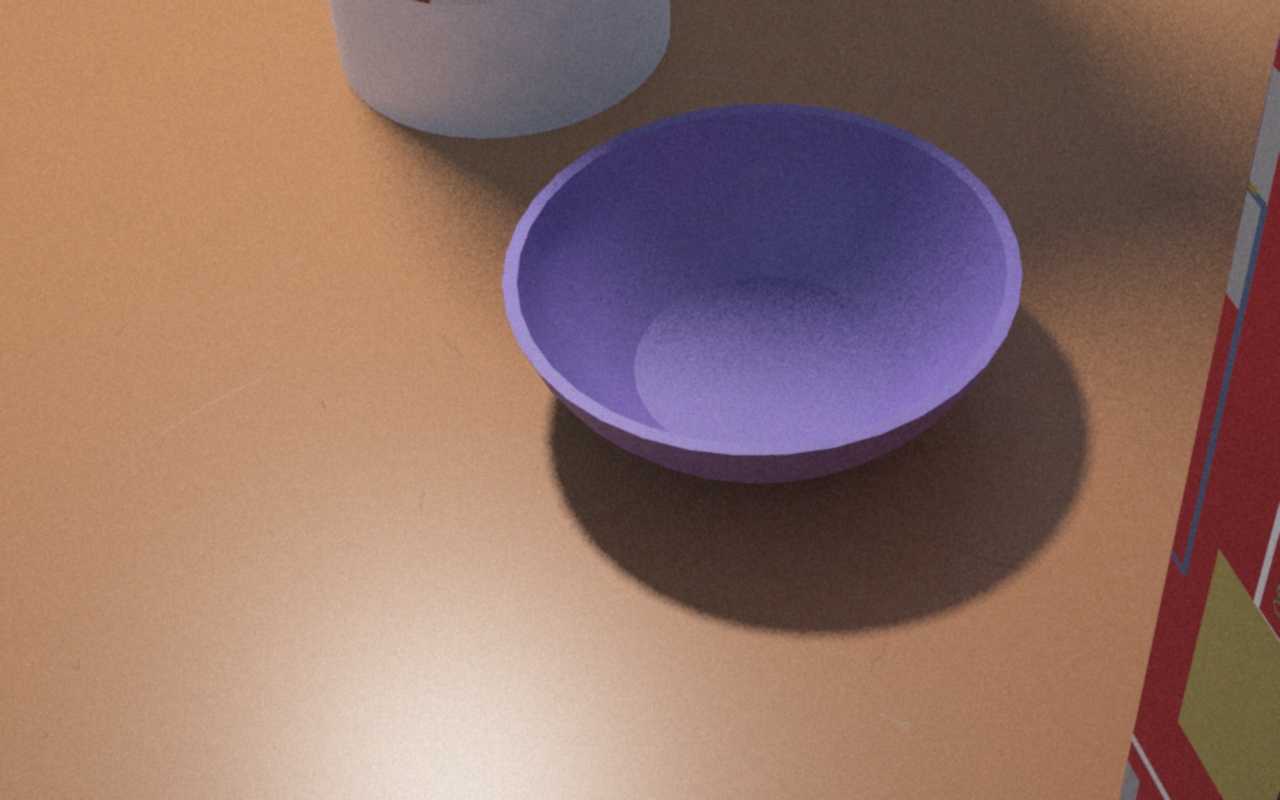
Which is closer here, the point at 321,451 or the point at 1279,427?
the point at 1279,427

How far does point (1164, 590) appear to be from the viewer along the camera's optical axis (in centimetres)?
26.5

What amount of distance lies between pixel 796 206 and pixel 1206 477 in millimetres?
212

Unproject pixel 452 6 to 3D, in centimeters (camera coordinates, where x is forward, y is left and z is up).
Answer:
(46.5, 4.4, 9.3)

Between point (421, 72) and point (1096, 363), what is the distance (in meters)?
0.178

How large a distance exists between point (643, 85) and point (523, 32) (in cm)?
4.4

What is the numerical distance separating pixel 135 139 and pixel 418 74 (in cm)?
7.8

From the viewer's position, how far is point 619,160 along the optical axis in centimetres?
43.6

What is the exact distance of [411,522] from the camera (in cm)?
40.7

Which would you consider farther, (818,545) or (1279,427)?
(818,545)

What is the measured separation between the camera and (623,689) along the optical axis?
1.229 ft

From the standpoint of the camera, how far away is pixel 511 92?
1.585 feet

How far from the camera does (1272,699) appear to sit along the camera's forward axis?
241 mm

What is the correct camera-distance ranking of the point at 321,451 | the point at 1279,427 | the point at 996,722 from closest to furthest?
1. the point at 1279,427
2. the point at 996,722
3. the point at 321,451

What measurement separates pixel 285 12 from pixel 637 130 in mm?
145

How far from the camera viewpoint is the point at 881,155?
435 millimetres

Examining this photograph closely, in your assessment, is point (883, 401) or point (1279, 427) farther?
point (883, 401)

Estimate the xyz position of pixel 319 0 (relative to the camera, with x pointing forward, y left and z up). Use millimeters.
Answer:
(539, 88, 109)

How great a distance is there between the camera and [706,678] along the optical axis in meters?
0.375

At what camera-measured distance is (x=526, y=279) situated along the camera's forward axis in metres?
0.412

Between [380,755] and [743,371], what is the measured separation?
0.117m

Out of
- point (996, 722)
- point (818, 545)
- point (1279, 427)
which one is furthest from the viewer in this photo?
point (818, 545)

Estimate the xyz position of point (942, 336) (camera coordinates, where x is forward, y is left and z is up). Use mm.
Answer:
(418, -64, 13)
